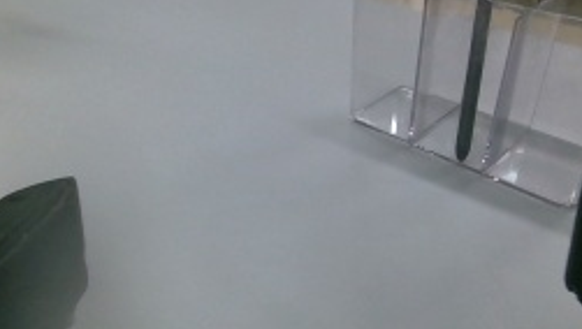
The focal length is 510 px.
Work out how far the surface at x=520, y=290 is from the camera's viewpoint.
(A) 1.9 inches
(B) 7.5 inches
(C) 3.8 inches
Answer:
(B)
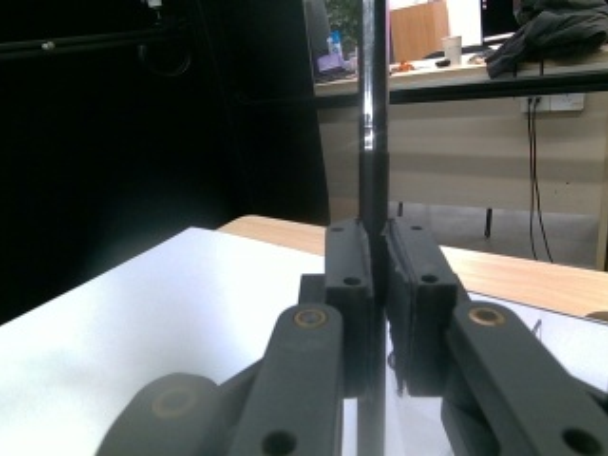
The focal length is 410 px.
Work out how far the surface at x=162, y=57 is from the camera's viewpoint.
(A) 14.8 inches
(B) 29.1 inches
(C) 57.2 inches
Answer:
(C)
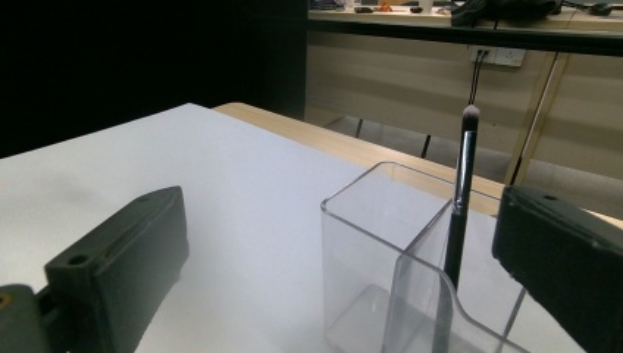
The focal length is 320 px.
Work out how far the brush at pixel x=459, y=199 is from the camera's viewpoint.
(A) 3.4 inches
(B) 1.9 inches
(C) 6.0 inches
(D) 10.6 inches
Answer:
(C)
